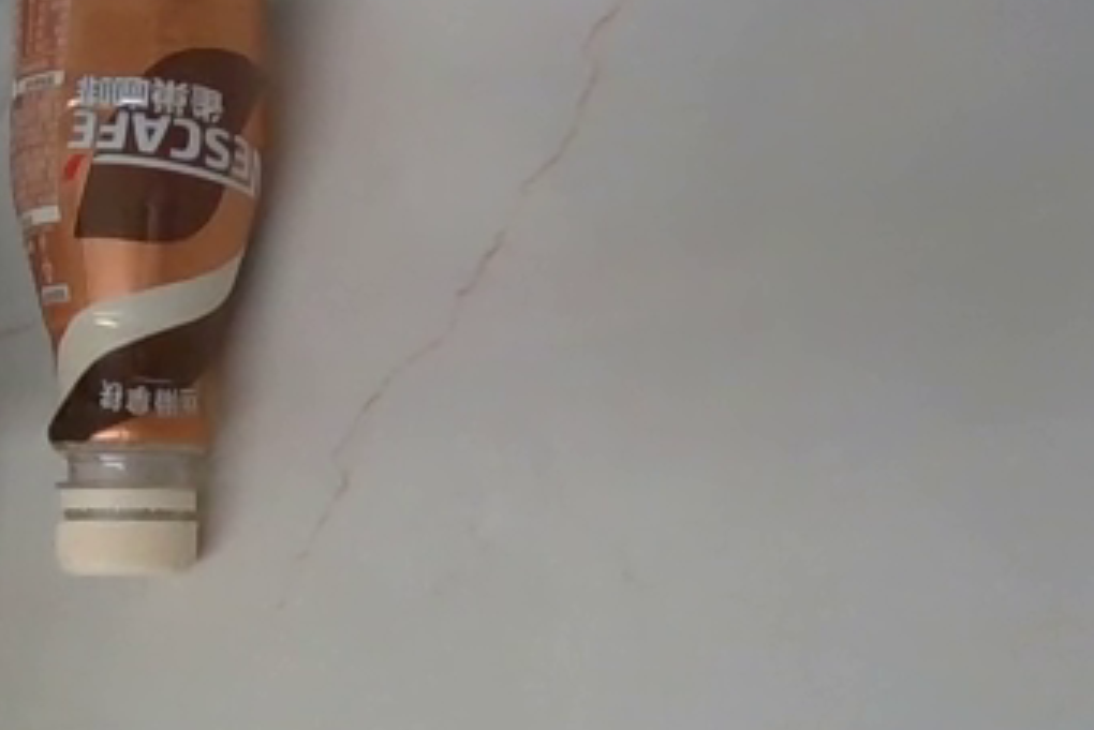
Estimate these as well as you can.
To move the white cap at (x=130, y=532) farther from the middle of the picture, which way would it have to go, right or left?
Left.
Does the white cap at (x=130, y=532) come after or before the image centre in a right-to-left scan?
After.
